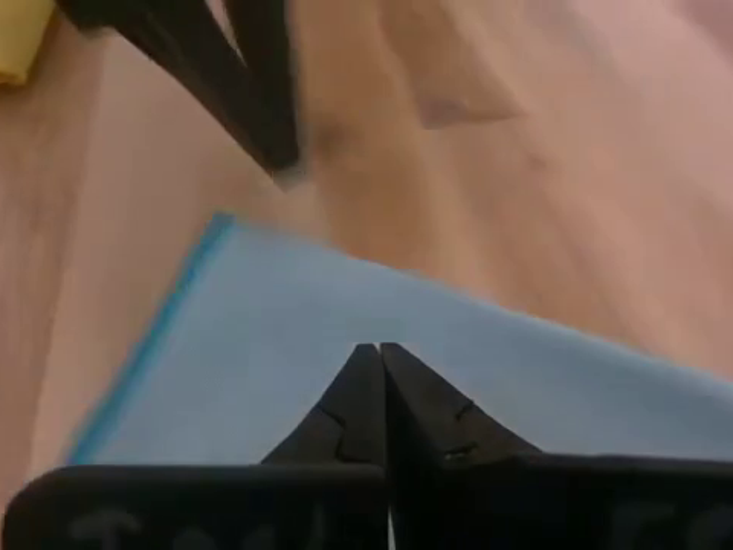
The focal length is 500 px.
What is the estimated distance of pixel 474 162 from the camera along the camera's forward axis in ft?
0.60

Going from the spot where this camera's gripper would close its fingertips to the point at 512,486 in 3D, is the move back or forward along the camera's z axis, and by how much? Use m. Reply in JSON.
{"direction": "back", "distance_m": 0.063}

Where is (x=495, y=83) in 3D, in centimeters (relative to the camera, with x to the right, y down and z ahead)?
(5.2, -7.9, 20.9)

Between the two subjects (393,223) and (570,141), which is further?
(570,141)

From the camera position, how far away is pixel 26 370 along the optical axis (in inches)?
5.32

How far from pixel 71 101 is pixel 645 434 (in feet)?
0.79

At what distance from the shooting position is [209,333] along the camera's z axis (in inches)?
5.63

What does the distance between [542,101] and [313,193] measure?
0.331 ft

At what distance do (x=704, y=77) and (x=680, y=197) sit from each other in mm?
72

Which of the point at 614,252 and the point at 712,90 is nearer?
the point at 614,252

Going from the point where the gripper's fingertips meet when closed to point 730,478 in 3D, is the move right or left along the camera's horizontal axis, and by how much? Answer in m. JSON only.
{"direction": "right", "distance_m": 0.025}

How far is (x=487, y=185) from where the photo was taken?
17.7cm

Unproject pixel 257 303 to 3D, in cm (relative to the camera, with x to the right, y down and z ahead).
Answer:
(-3.3, 0.9, 14.9)

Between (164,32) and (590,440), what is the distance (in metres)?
0.14

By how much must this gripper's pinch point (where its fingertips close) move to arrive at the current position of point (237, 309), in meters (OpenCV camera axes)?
(-0.040, -0.009, 0.038)

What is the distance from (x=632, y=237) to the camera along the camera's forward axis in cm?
16.4

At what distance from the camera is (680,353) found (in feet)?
0.47

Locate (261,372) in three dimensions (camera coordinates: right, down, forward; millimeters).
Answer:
(-29, 27, 136)

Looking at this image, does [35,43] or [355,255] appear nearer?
[355,255]

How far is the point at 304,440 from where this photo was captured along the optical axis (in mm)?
63

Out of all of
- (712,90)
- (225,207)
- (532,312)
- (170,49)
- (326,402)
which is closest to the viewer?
(326,402)

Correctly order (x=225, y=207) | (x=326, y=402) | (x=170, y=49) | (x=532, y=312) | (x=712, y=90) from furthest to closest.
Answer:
(x=712, y=90), (x=225, y=207), (x=532, y=312), (x=170, y=49), (x=326, y=402)

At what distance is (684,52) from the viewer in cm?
22.0

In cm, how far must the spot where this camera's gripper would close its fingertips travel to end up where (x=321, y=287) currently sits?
4.8

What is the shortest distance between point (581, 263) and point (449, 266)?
40 millimetres

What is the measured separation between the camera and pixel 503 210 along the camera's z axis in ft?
0.56

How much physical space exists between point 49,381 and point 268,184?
9.4 cm
